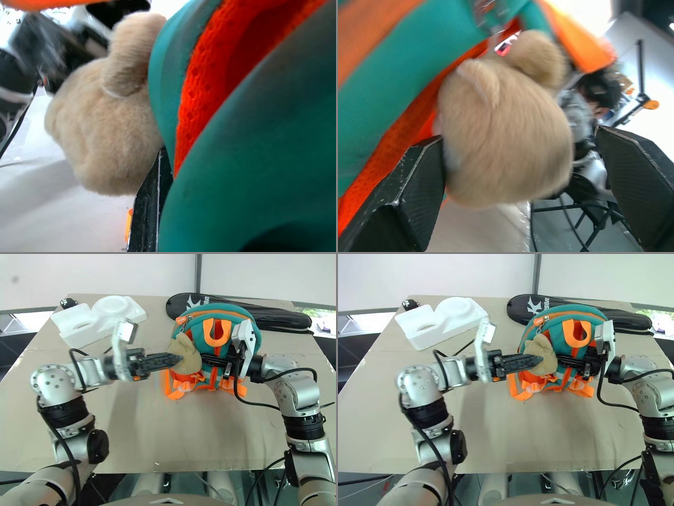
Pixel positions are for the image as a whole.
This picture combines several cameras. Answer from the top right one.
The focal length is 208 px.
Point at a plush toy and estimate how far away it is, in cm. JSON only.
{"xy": [506, 126], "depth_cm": 8.3}
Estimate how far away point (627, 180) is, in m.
0.07
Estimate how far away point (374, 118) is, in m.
0.08
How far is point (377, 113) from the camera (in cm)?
7.9
